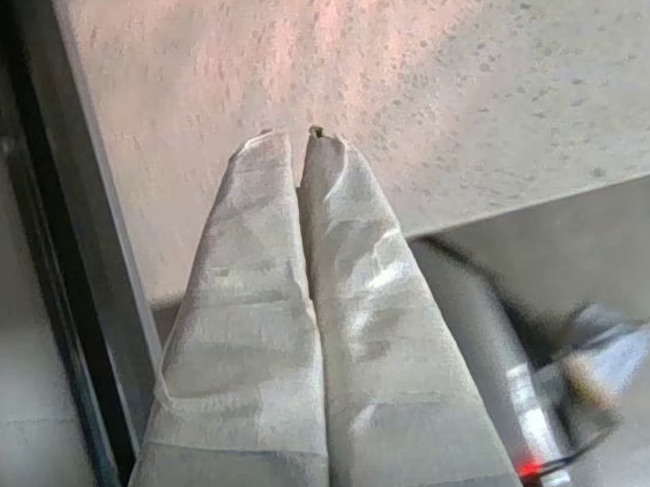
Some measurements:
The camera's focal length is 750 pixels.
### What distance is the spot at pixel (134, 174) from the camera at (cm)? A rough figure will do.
About 40 cm.

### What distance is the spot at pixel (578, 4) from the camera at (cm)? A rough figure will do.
About 33 cm.

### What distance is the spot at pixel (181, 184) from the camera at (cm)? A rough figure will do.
About 40 cm.

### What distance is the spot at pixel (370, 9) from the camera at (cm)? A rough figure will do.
About 35 cm.

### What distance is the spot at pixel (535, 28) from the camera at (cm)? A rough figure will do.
About 34 cm.

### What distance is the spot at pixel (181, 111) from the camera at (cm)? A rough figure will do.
About 39 cm.

